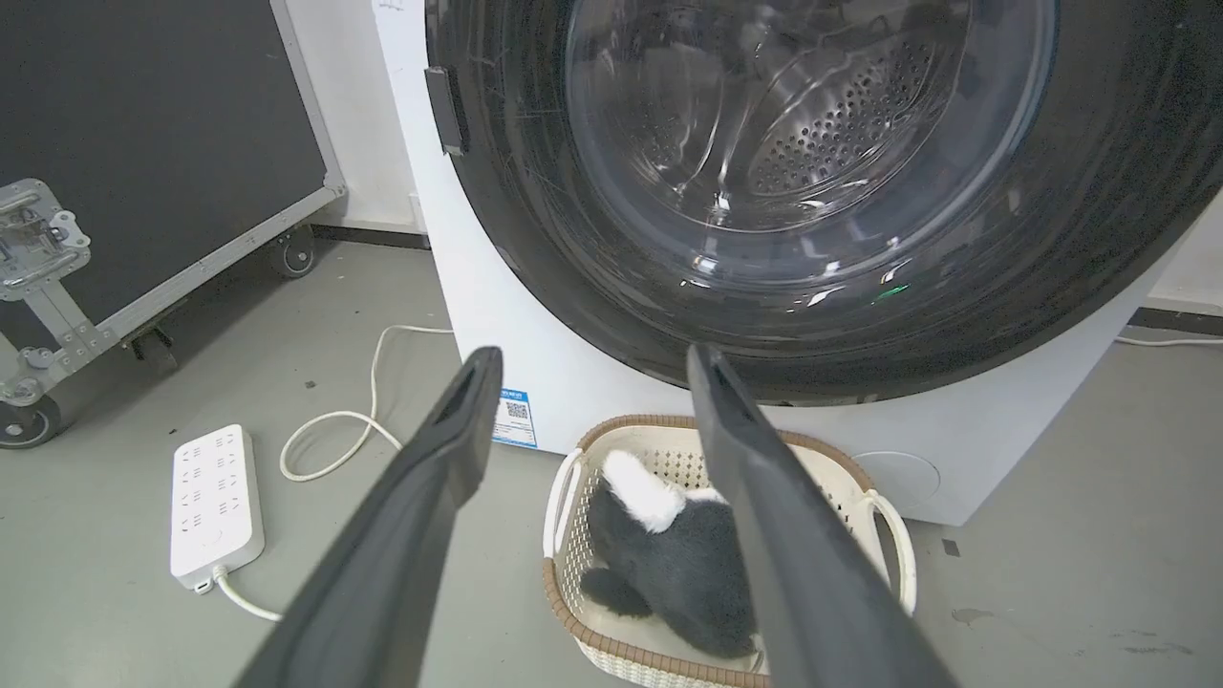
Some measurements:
Input: Planning a pinch grasp: is the white power strip seen at column 214, row 507 narrower than the 30 centimeters finger gap? Answer yes or no.
Output: yes
Input: Need to know the nearer one: the washing machine or the cream basket.
Output: washing machine
Input: How far off is the white power strip seen at column 214, row 507 from whoever took this picture (cm)? Number only.
Output: 58.7
